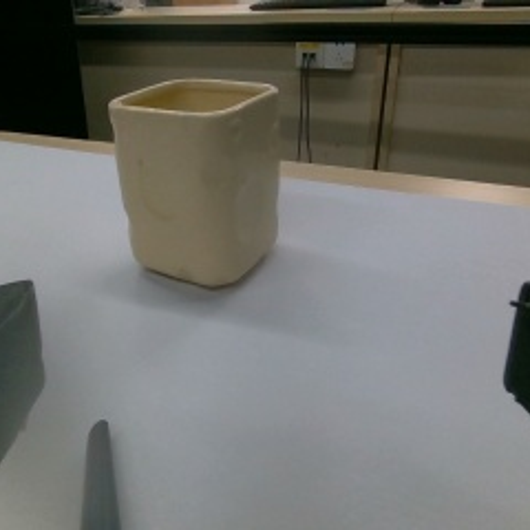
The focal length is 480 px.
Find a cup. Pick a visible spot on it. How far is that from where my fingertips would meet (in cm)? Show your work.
Where the fingertips would meet: at (266, 291), depth ≈ 11.2 cm
Cup: at (197, 179), depth ≈ 25.5 cm
Forward = object depth - fingertip depth = 25.5 - 11.2 = 14.3 cm
Right of the fingertips ≈ -2.5 cm
Down from the fingertips ≈ -5.1 cm
Straight-line distance = √(forward² + right² + down²) = √(14.3² + (-2.5)² + (-5.1)²) = 15.4 cm
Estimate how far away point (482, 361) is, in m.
0.23
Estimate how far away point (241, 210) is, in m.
0.28
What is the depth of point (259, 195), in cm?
28.8
